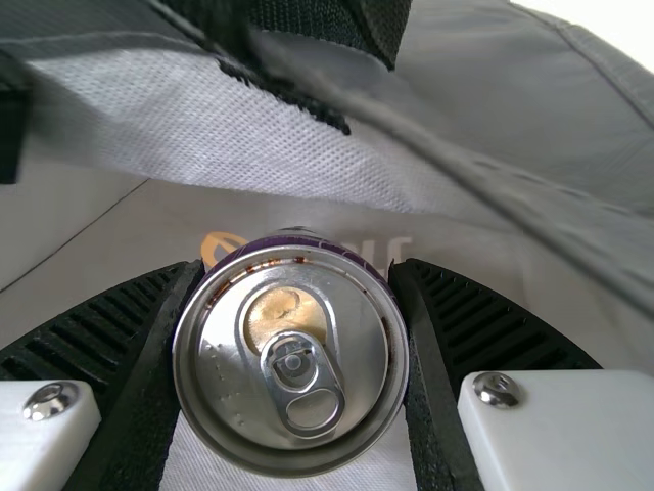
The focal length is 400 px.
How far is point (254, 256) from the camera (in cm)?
9.3
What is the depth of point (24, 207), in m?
0.188
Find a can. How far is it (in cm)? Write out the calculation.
Position in the image: (291, 348)
Endpoints: (239, 465), (346, 250)
Size in pixels = √((346 - 239)² + (465 - 250)²) = 240 px
Physical size ≈ 5.5 cm
Distance = focal length × physical size / size in pixels = 400 × 5.5 / 240 = 9.2 cm
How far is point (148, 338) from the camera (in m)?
0.084
